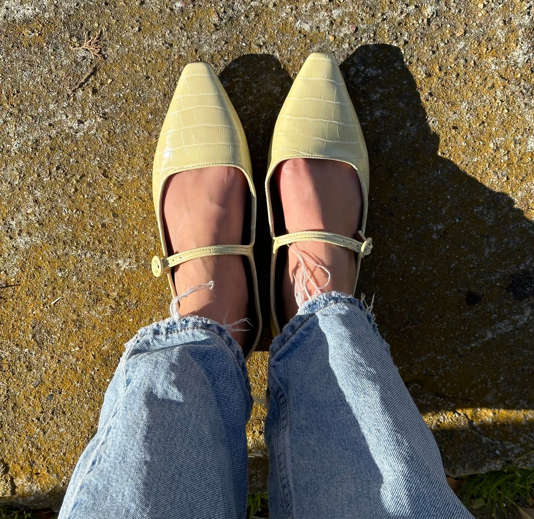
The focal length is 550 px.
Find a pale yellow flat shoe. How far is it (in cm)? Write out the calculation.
Position in the image: (203, 147)
Edges: (192, 64), (248, 357)
Span in the image = √((248 − 192)² + (357 − 64)²) = 298 px
Real span ≈ 24.0 cm
Distance from the camera = focal length × real span ÷ span in the image = 550 × 24.0 ÷ 298 = 44.3 cm
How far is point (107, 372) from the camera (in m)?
0.46
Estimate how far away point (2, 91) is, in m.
0.46
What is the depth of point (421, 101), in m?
0.45
